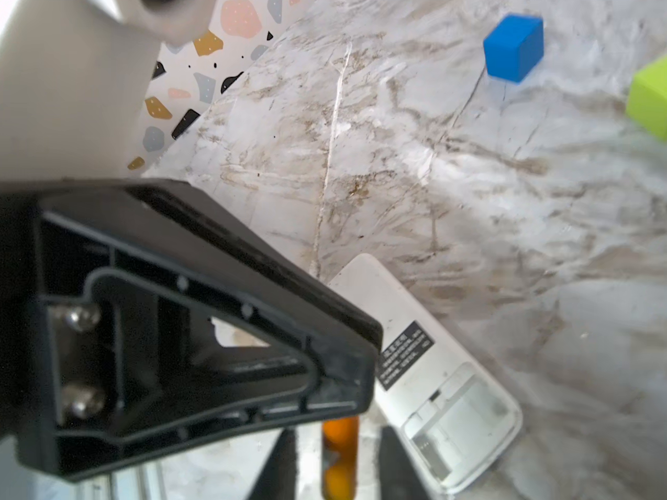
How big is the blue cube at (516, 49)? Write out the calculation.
Actual size: about 4.4 cm
Edges: (484, 49), (544, 49)
Size in pixels = 544 - 484 = 60 px
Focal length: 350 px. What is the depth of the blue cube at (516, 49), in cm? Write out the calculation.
Depth = focal length * actual size / size in pixels = 350 * 4.4 / 60 = 25.7 cm
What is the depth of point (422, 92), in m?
0.32
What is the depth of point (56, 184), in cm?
8.2
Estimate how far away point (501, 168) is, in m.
0.24
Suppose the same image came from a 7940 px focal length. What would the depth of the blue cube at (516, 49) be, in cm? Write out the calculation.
Depth = focal length * actual size / size in pixels = 7940 * 4.4 / 60 = 582.3 cm
